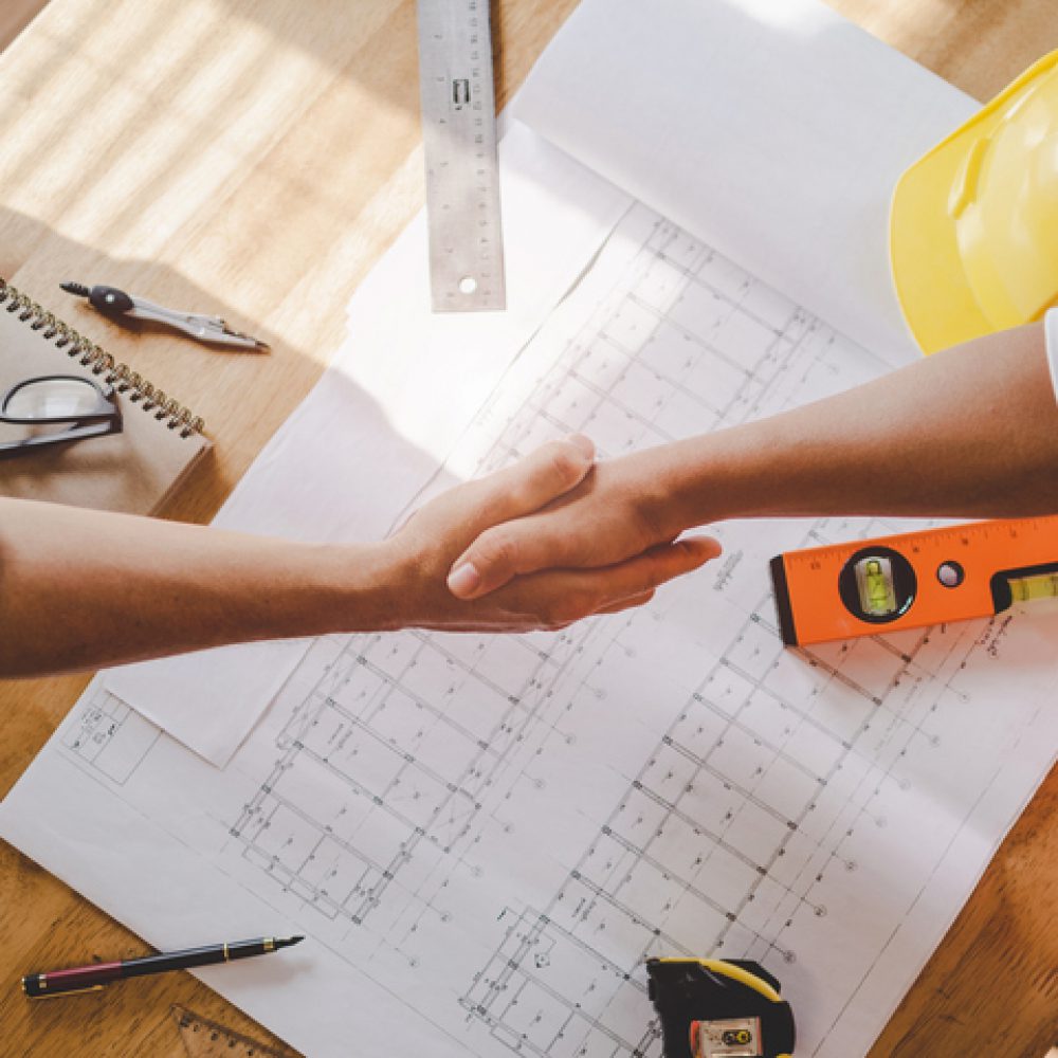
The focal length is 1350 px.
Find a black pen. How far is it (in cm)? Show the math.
Pixel: (147, 966)
Edge pixels: (22, 989), (304, 938)
Size in the image = √((304 − 22)² + (989 − 938)²) = 287 px
Actual size ≈ 14.4 cm
Depth = focal length × actual size / size in the image = 1350 × 14.4 / 287 = 67.7 cm
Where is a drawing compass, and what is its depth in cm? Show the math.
Pixel: (163, 316)
Edge pixels: (59, 285), (267, 346)
Size in the image = √((267 − 59)² + (346 − 285)²) = 217 px
Actual size ≈ 11.5 cm
Depth = focal length × actual size / size in the image = 1350 × 11.5 / 217 = 71.5 cm
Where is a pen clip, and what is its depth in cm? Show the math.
Pixel: (57, 992)
Edge pixels: (22, 991), (102, 990)
Size in the image = √((102 − 22)² + (991 − 990)²) = 80 px
Actual size ≈ 4.0 cm
Depth = focal length × actual size / size in the image = 1350 × 4.0 / 80 = 67.5 cm
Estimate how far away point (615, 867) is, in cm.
68.9
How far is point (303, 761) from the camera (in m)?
0.700
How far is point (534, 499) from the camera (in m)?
0.654
